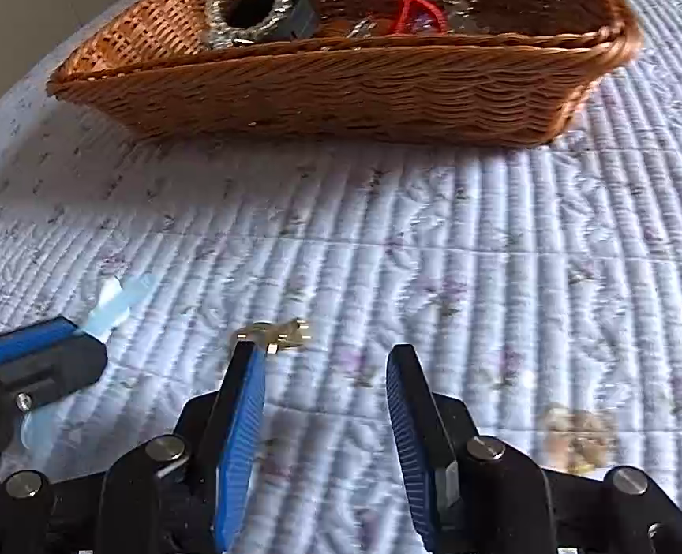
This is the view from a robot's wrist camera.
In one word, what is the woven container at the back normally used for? Storage
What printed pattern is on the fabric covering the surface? Small, faded flowers
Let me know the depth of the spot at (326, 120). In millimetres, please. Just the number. 210
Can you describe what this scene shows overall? A robot gripper with black and blue fingers is held open over a pale bedspread, with a small shiny gold-coloured item near one finger. A brown basket holding assorted small items sits at the back. Part of another black and blue gripper is at the left, by a translucent pale blue strip.
